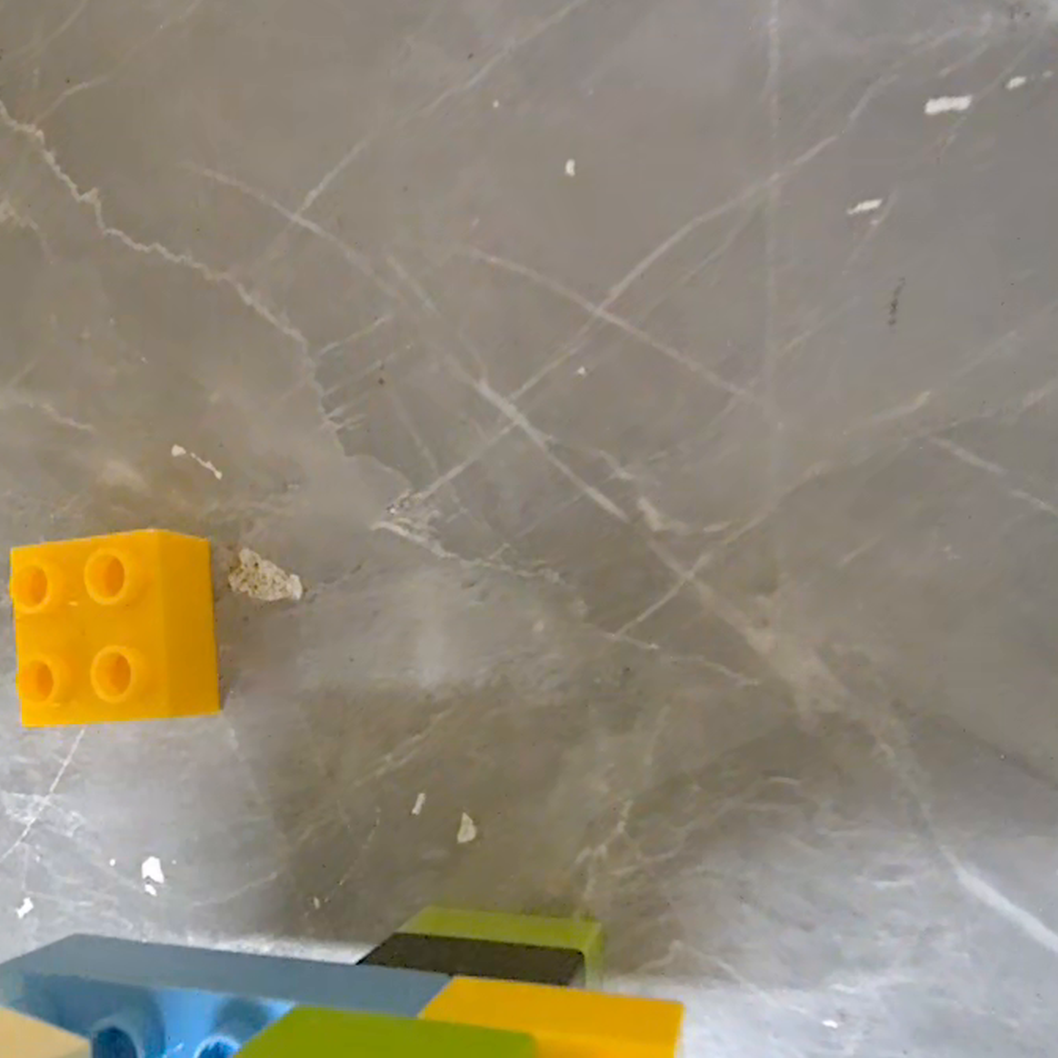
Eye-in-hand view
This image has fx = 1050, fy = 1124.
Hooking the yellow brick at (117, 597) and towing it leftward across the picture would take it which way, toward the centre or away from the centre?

away from the centre

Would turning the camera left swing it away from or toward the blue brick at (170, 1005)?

toward

